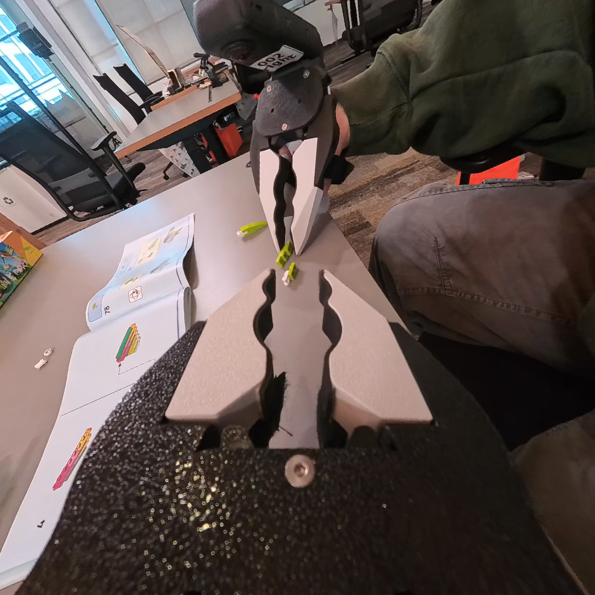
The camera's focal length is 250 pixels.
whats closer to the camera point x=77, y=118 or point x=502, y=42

Point x=502, y=42 is nearer the lens.

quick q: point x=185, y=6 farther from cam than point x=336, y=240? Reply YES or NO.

YES

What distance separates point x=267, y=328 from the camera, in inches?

The depth is 4.2 inches.

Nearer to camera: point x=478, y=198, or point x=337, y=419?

Point x=337, y=419 is nearer.

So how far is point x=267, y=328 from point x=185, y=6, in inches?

Best guess: 235.7 inches.

